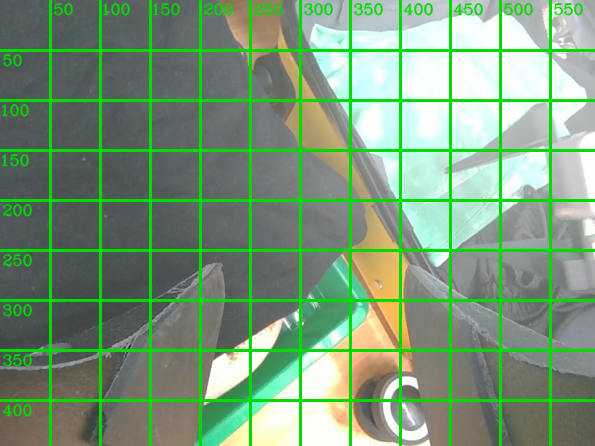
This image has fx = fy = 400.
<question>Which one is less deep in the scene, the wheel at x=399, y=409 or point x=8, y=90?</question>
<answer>point x=8, y=90</answer>
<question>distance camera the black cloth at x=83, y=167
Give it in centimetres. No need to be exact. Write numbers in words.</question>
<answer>twenty-one centimetres</answer>
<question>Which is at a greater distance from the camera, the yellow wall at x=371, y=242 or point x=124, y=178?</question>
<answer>the yellow wall at x=371, y=242</answer>
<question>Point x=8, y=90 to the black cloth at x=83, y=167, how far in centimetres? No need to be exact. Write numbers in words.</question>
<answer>five centimetres</answer>
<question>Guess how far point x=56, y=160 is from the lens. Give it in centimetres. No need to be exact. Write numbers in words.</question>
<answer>twenty centimetres</answer>
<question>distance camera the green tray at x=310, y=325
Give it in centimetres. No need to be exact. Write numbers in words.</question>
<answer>thirty centimetres</answer>
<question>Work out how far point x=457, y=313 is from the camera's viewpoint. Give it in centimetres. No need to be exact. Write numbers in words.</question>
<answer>ten centimetres</answer>
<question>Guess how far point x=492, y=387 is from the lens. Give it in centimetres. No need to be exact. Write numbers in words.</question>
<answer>seven centimetres</answer>
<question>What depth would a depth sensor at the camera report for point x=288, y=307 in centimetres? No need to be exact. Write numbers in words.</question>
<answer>twenty-four centimetres</answer>
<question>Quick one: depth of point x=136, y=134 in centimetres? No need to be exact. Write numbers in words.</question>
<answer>twenty-two centimetres</answer>
